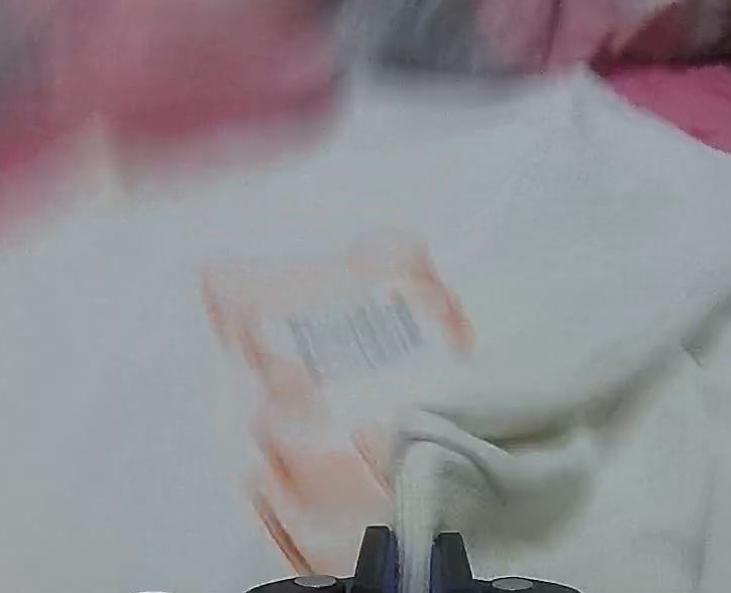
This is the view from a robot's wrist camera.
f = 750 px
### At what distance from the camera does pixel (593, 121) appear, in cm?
44 cm.

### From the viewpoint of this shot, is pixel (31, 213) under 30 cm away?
No.

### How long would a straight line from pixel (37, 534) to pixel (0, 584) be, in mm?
23 mm.

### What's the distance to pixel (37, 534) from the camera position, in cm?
23 cm.

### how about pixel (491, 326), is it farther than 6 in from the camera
Yes.

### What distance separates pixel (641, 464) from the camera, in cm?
21 cm.

